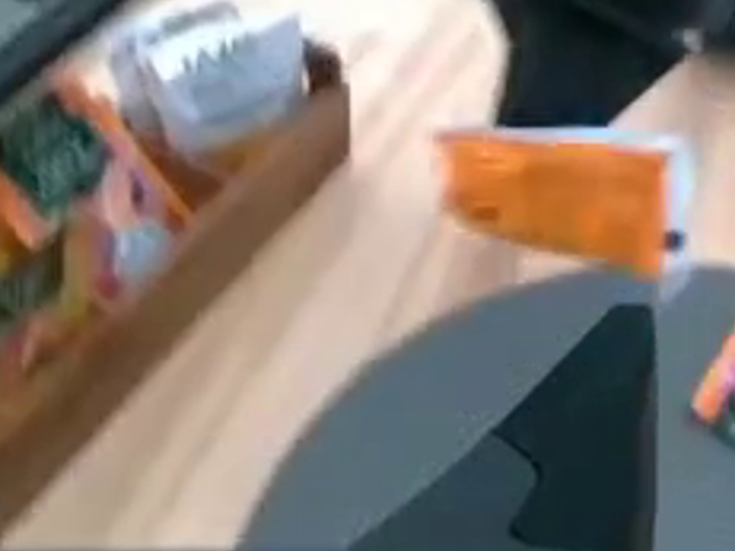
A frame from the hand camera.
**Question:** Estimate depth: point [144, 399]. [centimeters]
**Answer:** about 44.7 cm

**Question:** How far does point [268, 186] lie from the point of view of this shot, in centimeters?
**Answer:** about 47.5 cm

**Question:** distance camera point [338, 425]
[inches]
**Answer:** about 17.1 in

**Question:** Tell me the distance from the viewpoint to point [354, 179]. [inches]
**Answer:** about 20.8 in

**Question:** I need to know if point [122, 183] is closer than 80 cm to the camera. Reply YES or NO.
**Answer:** YES

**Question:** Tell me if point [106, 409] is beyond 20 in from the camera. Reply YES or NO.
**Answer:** NO

